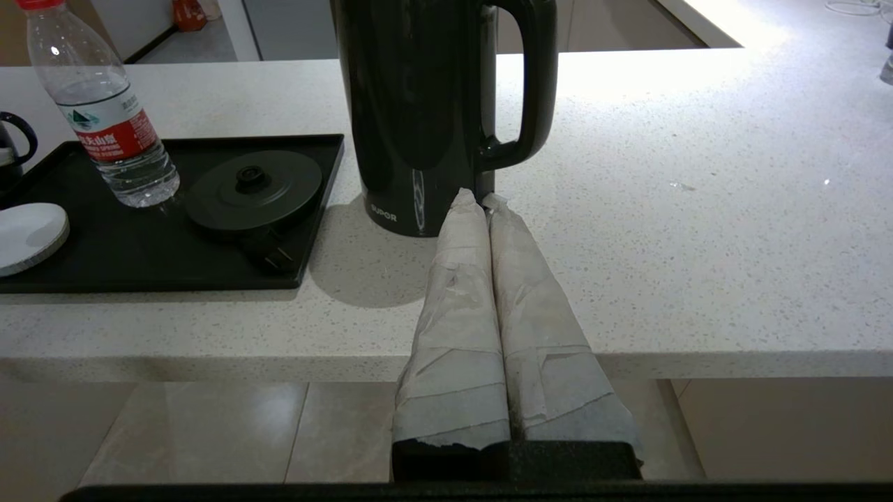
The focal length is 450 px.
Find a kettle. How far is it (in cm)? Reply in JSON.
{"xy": [416, 44], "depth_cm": 31.1}
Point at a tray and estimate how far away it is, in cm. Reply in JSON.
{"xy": [134, 249], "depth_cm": 43.4}
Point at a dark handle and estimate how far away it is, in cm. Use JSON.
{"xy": [541, 39], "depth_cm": 28.9}
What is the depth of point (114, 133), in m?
0.43
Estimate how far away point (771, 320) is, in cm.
35.3
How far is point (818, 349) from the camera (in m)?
0.34
